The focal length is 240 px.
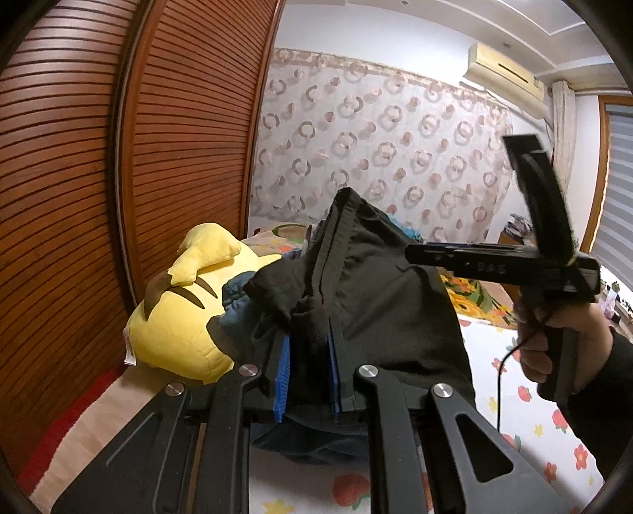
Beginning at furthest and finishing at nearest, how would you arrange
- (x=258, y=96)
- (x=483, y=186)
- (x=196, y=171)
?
1. (x=483, y=186)
2. (x=258, y=96)
3. (x=196, y=171)

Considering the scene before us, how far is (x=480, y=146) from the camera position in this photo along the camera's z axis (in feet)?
4.885

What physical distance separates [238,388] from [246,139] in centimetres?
106.1

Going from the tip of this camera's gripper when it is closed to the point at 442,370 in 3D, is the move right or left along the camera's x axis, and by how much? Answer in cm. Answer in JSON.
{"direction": "right", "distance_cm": 7.9}

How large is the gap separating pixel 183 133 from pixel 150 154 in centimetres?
14.2

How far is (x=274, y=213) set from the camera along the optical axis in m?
2.108

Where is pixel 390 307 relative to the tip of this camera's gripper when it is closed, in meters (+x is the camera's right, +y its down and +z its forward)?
(0.055, -0.008, 0.028)

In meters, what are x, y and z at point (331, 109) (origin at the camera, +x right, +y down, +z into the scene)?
(0.173, -1.239, 1.649)

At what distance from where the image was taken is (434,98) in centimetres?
142.7

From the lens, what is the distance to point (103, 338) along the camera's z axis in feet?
1.276

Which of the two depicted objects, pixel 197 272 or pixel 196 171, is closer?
pixel 197 272

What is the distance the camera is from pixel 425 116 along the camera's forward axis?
1520 millimetres

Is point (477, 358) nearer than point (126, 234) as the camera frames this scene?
Yes

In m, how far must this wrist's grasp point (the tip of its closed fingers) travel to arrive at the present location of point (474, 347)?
0.330

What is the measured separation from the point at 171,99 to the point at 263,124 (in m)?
1.579

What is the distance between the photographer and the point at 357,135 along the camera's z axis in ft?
5.590

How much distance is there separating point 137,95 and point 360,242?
0.514 meters

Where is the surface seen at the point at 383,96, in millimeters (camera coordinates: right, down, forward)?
(576, -1333, 1519)

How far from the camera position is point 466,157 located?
1.567 meters

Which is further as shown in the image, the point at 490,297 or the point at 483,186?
the point at 483,186

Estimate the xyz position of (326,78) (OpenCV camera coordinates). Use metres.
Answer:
(0.137, -1.498, 1.530)

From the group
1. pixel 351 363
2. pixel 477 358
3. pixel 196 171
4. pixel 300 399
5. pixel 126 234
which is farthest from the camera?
pixel 196 171

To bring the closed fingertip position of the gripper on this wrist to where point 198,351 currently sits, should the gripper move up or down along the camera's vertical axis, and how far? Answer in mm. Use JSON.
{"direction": "down", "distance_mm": 93}

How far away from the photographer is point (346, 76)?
4.911 ft

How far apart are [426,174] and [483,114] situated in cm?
81.5

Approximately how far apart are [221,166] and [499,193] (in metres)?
2.145

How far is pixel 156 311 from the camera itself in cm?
34.4
